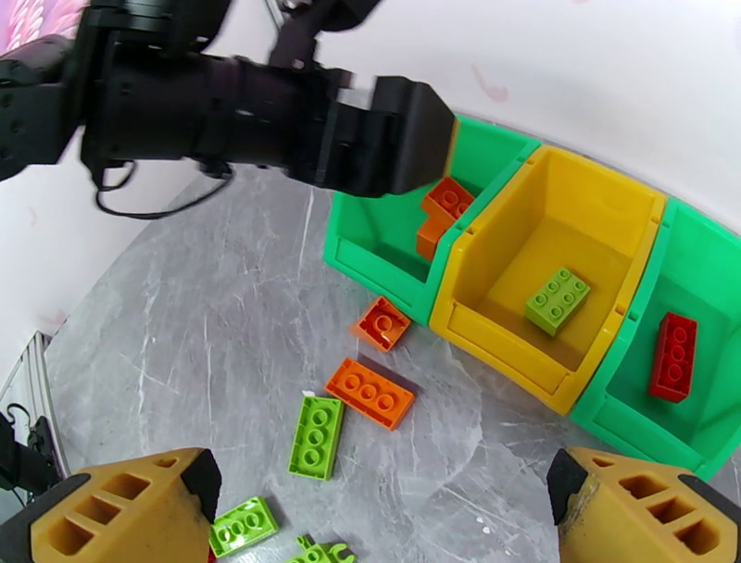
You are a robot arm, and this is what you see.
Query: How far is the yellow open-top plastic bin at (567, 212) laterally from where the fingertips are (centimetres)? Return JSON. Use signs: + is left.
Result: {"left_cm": -17.0}
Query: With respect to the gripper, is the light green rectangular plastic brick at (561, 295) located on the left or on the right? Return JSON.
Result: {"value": "right"}
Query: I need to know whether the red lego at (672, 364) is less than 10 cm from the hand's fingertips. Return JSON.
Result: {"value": false}
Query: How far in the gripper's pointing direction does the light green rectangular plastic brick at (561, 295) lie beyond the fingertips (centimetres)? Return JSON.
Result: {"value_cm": 17.9}
